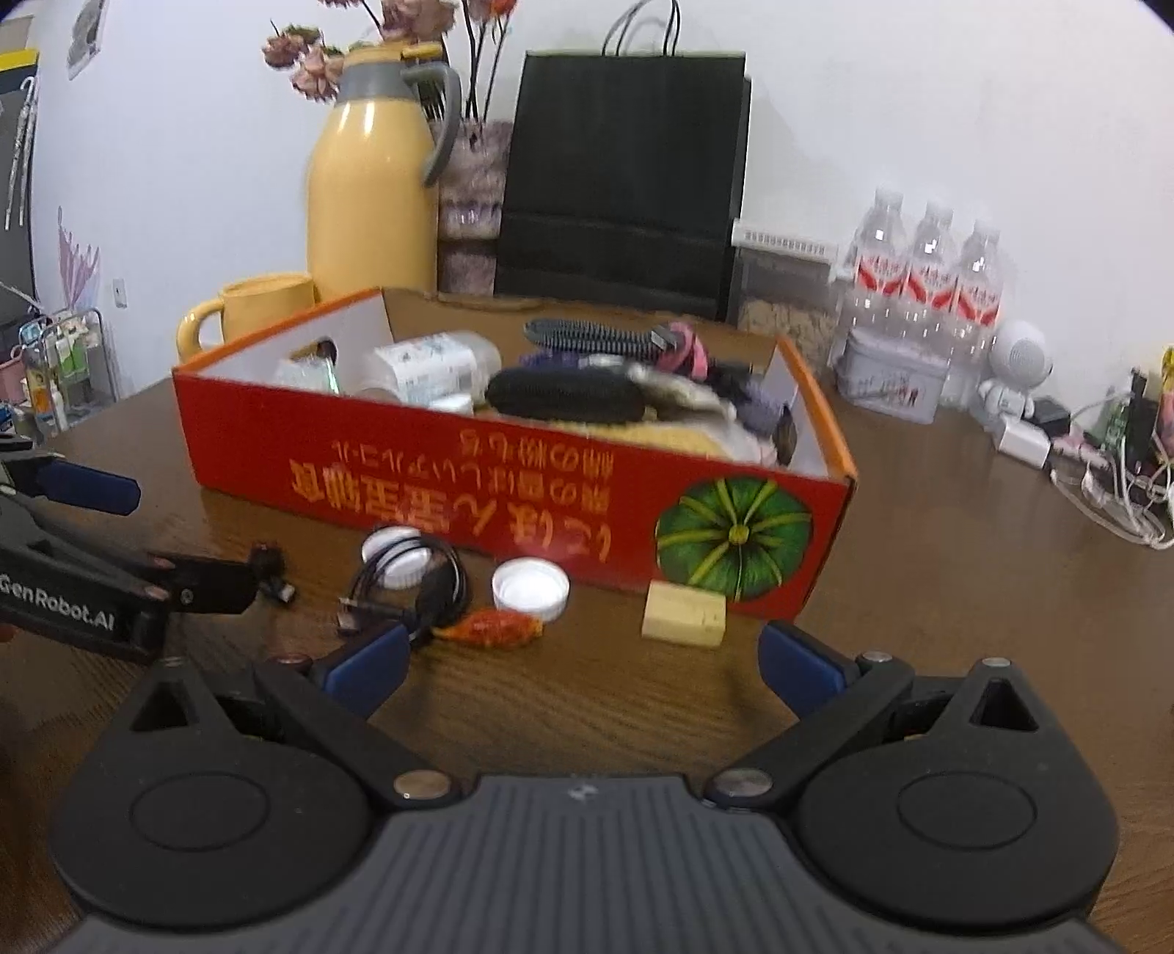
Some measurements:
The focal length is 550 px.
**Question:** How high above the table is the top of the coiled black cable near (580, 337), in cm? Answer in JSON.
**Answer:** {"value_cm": 9.4}

